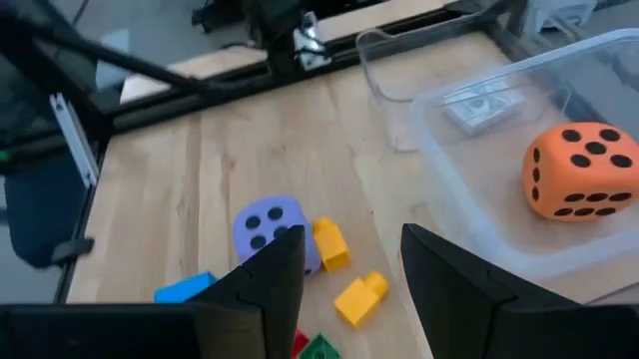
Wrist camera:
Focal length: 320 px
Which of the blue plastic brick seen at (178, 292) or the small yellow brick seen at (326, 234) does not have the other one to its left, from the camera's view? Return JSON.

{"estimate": "the blue plastic brick"}

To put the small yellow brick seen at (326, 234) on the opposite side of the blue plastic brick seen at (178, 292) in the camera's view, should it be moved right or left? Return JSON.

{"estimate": "left"}

